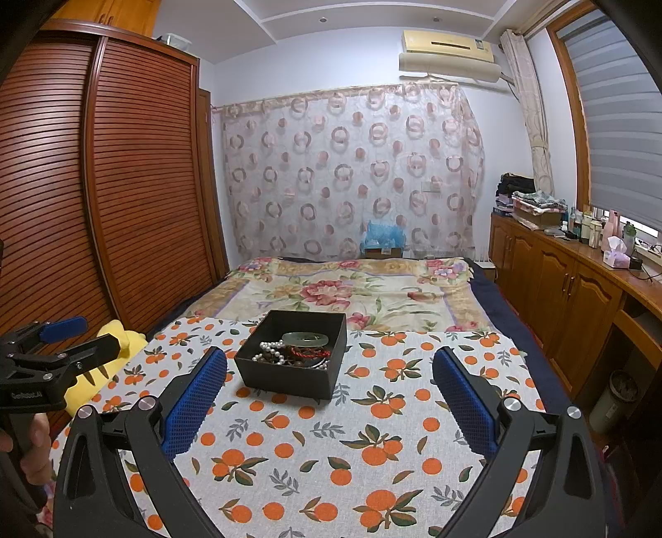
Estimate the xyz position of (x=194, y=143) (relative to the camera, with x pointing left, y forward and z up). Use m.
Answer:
(0.760, 1.140, 0.760)

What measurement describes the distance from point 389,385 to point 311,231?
201.3cm

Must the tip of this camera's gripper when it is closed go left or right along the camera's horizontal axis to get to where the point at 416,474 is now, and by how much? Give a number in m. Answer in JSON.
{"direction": "right", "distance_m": 0.086}

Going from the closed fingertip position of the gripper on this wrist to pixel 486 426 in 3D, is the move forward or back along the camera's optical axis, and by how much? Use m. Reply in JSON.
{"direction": "back", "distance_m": 0.076}

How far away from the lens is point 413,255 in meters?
2.119

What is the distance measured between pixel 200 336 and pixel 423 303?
35.04 inches

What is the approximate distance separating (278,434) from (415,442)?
15.7 centimetres

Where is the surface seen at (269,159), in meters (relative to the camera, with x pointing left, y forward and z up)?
(0.527, 2.031, 1.048)

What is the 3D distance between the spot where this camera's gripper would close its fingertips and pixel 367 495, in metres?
0.180

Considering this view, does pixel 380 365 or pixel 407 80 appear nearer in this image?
pixel 380 365

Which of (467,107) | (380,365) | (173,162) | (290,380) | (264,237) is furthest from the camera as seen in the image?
(264,237)

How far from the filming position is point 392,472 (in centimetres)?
19.8

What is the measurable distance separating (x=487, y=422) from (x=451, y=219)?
7.164ft

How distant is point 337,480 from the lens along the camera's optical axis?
7.73 inches

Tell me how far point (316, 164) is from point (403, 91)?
1.002m

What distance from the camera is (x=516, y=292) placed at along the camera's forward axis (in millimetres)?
1483

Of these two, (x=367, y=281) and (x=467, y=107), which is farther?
(x=467, y=107)

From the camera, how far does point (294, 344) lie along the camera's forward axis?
13.90 inches

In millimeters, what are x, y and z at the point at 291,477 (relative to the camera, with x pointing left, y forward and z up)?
(39, 201, -203)

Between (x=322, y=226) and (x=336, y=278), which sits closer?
(x=336, y=278)

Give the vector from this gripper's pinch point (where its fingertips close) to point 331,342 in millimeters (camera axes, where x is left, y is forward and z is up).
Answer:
(-2, 270, -64)

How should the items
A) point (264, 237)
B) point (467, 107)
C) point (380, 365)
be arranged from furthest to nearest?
point (264, 237)
point (467, 107)
point (380, 365)

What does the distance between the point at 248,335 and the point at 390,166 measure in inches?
74.94

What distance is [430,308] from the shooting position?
3.269ft

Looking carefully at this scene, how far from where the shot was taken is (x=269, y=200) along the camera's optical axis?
217.7cm

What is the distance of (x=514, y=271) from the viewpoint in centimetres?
153.1

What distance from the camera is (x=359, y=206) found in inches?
82.14
